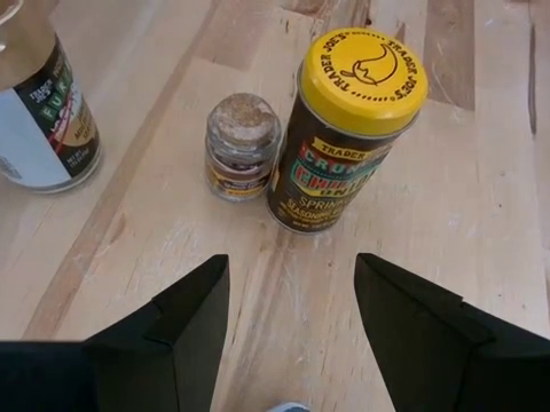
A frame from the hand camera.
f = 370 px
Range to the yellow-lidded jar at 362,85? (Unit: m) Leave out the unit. 0.136
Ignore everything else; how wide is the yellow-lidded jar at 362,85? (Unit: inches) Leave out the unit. 1.7
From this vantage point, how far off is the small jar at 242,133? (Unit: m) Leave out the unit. 0.186
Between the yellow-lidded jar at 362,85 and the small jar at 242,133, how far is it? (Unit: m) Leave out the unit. 0.068
